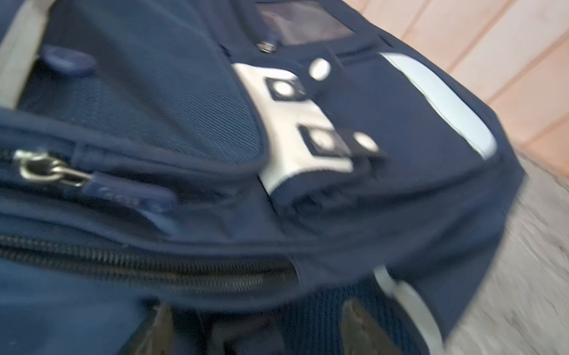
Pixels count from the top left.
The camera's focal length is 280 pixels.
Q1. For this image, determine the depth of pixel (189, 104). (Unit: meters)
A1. 0.127

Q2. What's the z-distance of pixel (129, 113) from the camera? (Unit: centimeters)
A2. 10.9

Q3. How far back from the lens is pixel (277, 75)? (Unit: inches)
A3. 7.1

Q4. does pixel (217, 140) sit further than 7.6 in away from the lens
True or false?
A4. False.

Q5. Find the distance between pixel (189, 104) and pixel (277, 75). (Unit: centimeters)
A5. 7.4

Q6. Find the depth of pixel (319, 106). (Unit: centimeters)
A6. 18.4

